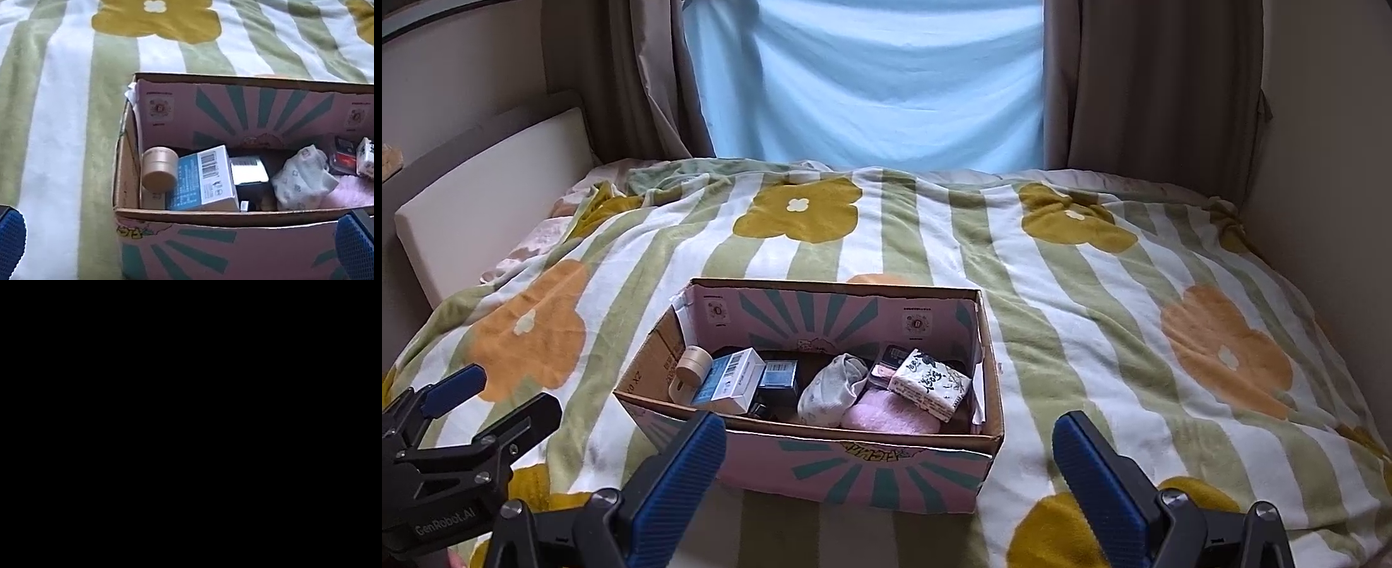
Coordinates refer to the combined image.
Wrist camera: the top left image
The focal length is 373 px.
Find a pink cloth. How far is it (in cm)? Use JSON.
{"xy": [358, 196], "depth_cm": 33.4}
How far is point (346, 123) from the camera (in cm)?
39.5
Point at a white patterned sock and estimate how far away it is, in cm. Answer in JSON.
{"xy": [305, 177], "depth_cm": 34.5}
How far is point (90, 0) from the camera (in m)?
0.666
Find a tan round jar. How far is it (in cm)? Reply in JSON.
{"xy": [157, 168], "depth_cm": 31.9}
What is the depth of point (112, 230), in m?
0.327
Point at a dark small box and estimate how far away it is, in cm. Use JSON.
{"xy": [250, 172], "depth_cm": 36.0}
